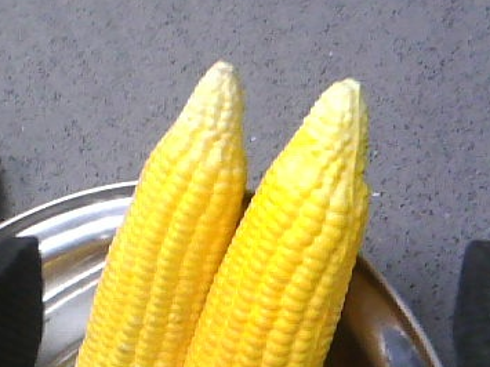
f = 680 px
TCP to the corn at pixel (174, 236) along tool axis (millimeters) = 105
the corn at pixel (174, 236) side relative to gripper (left/right) = left
